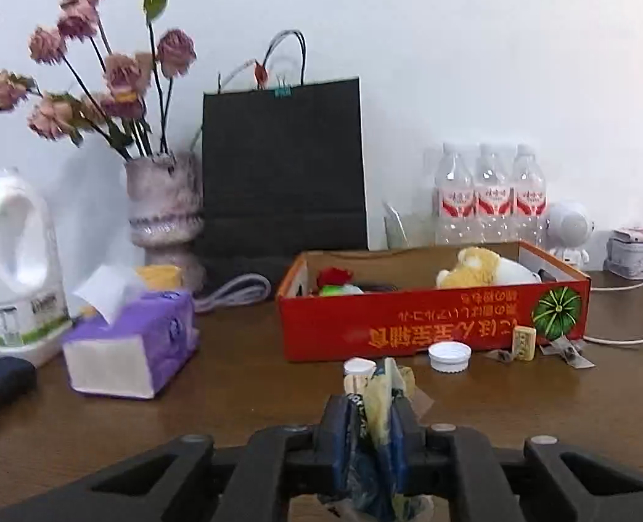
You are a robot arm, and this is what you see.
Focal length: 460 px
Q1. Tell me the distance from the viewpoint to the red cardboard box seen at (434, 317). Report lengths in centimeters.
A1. Approx. 45.1 cm.

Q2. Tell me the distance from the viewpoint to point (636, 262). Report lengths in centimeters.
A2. Approx. 67.3 cm.

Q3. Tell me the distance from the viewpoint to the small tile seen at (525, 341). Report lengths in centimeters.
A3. Approx. 42.7 cm.

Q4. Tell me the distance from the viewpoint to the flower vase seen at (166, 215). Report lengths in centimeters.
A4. Approx. 71.9 cm.

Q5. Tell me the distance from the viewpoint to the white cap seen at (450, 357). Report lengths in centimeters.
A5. Approx. 42.1 cm.

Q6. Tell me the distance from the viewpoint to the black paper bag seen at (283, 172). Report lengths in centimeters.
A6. Approx. 69.2 cm.

